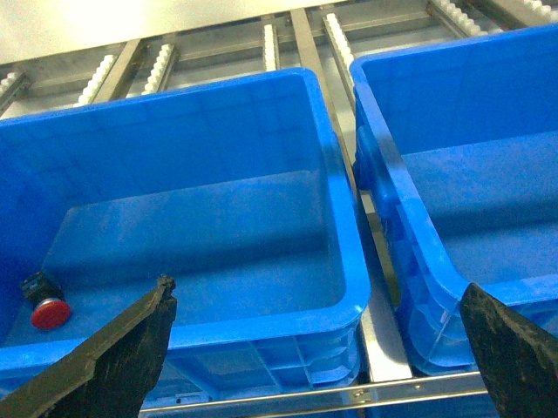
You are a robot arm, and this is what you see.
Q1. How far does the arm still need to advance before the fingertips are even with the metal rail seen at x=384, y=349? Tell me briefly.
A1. About 0.156 metres along the axis.

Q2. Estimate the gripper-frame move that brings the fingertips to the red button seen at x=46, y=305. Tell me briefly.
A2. Go 0.299 metres left, 0.229 metres down and 0.225 metres forward.

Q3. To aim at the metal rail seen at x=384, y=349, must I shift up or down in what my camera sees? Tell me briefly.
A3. Down, as the camera sees it.

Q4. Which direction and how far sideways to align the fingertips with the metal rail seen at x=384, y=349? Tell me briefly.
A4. From here, 0.084 metres right.

